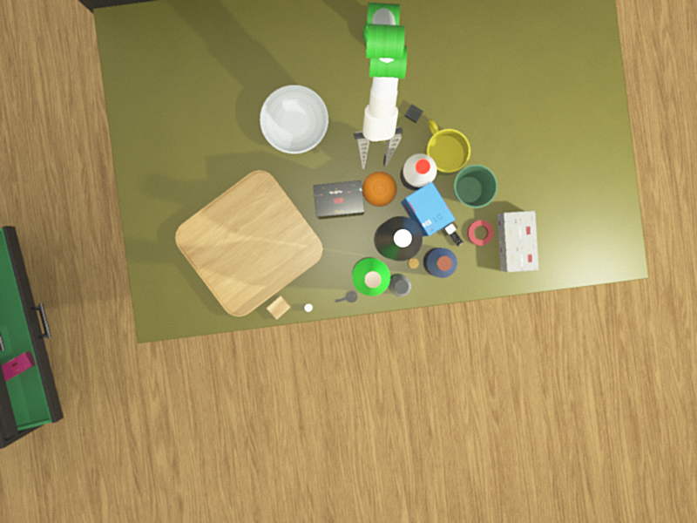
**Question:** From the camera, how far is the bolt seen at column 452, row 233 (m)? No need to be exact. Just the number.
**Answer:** 1.7

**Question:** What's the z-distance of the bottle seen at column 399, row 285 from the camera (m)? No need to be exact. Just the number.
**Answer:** 1.6

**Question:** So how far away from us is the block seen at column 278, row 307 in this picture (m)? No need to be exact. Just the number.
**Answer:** 1.7

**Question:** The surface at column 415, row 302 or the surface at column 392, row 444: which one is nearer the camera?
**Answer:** surface at column 415, row 302

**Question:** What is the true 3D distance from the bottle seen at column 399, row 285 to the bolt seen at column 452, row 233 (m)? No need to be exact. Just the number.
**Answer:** 0.2

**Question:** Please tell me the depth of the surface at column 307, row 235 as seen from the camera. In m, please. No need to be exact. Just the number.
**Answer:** 1.8

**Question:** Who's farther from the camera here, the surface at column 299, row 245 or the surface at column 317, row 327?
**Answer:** surface at column 317, row 327

